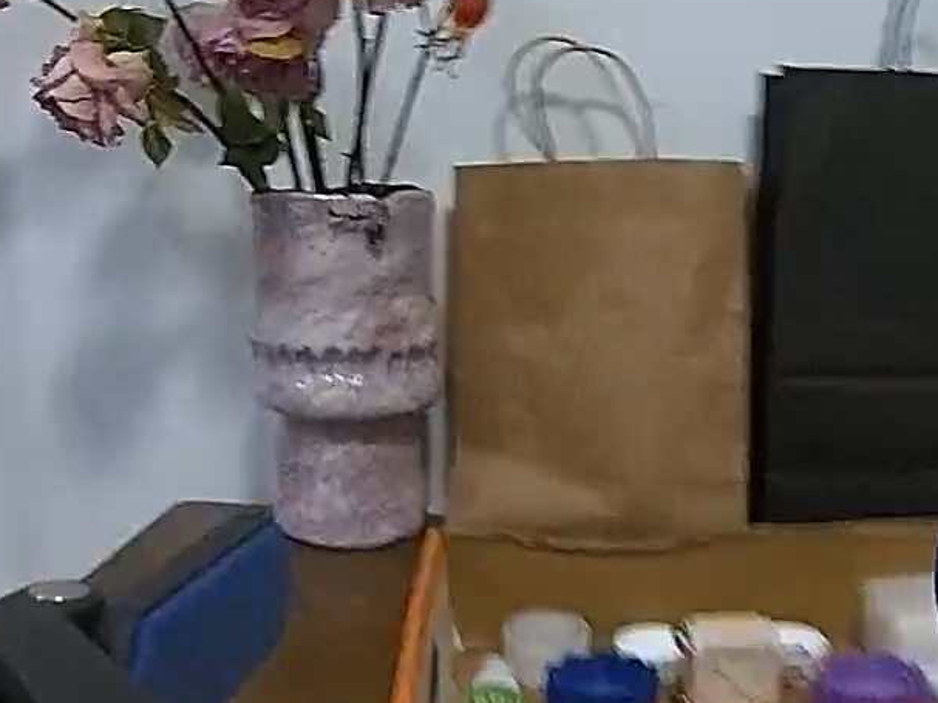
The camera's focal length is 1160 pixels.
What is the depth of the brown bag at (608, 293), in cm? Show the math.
Actual span ≈ 20.9 cm
Opposite edges: (448, 293), (747, 293)
Apparent span = 747 - 448 = 299 px
Depth = focal length × actual span / apparent span = 1160 × 20.9 / 299 = 81.1 cm
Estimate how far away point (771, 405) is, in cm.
74.4
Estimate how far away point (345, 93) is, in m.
0.792
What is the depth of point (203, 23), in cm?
69.5
